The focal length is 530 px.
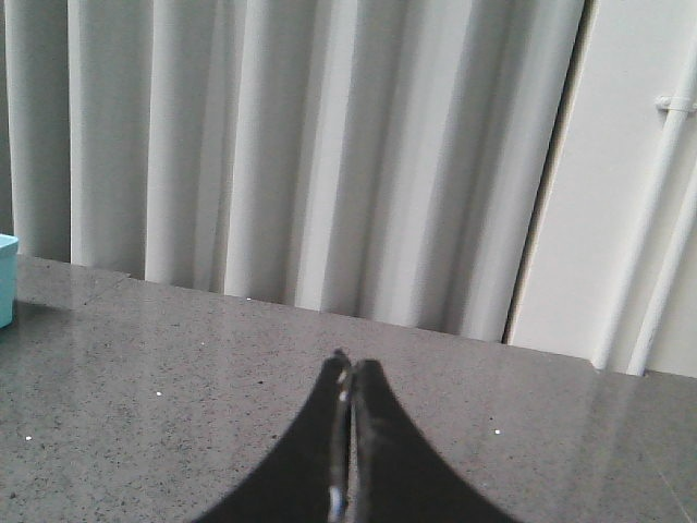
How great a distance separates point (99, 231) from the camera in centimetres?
81.1

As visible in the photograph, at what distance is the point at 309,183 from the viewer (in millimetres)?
762

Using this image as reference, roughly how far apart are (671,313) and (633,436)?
0.21 metres

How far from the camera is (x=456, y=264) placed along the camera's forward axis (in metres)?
0.78

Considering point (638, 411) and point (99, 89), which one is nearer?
point (638, 411)

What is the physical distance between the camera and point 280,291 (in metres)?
0.83

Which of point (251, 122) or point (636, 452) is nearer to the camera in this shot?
point (636, 452)

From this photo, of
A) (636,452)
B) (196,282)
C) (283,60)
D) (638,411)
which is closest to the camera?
(636,452)

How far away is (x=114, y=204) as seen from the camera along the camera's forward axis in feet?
2.65

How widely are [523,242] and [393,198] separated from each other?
0.619 feet

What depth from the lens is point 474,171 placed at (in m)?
0.74

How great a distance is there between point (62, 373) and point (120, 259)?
315 mm

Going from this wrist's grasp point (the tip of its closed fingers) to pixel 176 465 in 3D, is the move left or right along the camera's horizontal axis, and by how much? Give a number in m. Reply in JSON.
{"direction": "left", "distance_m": 0.148}

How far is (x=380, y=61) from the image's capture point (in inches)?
27.63

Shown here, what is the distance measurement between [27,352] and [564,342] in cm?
67.1

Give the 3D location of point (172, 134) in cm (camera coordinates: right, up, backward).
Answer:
(-24.9, 16.0, -74.2)

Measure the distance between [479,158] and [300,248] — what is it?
288mm

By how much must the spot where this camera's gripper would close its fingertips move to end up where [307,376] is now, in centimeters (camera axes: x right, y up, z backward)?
(-5.2, -11.2, -49.1)

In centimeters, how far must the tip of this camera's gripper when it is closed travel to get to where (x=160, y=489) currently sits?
37.5

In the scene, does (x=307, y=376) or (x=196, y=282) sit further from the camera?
(x=196, y=282)

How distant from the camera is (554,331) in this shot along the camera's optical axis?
0.75 metres

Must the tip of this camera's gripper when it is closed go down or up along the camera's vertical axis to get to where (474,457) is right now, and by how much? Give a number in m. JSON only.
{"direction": "down", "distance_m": 0.166}

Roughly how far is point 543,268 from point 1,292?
2.176 feet

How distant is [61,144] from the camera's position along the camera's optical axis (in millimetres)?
801

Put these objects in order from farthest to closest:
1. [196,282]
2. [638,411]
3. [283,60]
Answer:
1. [196,282]
2. [283,60]
3. [638,411]

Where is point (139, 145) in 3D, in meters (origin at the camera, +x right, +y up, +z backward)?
(-0.315, 0.155, -0.794)

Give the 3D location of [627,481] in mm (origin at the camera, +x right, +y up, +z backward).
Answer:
(260, -218, -509)
